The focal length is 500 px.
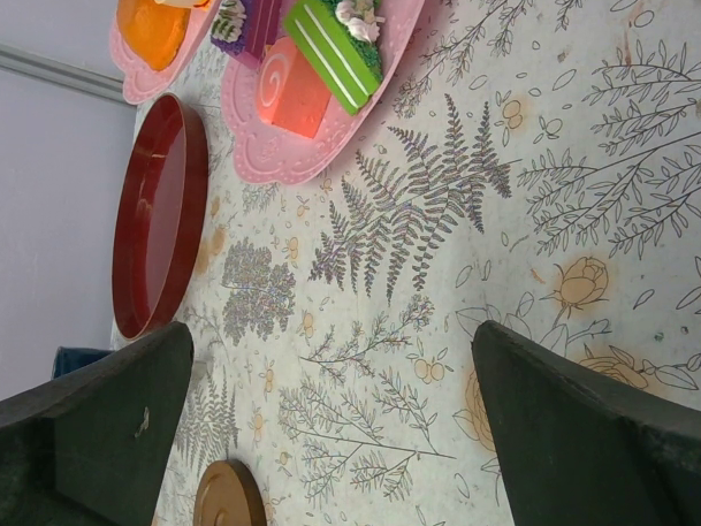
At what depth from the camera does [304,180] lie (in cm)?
32.0

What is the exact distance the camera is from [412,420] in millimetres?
241

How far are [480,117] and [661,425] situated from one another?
0.186 m

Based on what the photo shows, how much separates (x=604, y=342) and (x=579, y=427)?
3.98 inches

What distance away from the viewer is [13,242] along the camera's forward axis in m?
0.751

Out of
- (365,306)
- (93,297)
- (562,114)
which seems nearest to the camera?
(562,114)

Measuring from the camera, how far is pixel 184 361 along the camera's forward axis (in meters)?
0.141

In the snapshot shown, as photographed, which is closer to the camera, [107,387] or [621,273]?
[107,387]

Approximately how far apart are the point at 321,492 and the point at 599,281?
0.199m

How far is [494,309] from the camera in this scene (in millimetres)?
213

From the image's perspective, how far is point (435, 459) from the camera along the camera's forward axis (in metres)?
0.226

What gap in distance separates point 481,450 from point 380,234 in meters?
0.125

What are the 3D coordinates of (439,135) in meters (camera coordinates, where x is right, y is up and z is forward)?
(0.044, 0.064, 0.254)

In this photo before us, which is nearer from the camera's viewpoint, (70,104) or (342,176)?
(342,176)

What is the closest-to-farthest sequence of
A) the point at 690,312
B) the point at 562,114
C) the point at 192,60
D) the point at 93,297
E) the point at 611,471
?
the point at 611,471 < the point at 690,312 < the point at 562,114 < the point at 192,60 < the point at 93,297

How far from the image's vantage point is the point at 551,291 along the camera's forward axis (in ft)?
0.634

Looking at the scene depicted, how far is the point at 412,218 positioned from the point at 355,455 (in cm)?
13.2

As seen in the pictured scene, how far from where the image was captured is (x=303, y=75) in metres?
0.316

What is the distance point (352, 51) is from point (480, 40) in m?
0.072

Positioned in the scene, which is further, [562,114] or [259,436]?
[259,436]

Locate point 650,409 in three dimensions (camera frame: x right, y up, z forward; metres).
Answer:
(0.049, -0.024, 0.082)

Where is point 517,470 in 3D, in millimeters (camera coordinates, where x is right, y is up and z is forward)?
(39, -48, 115)

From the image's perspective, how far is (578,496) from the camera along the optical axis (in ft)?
0.284
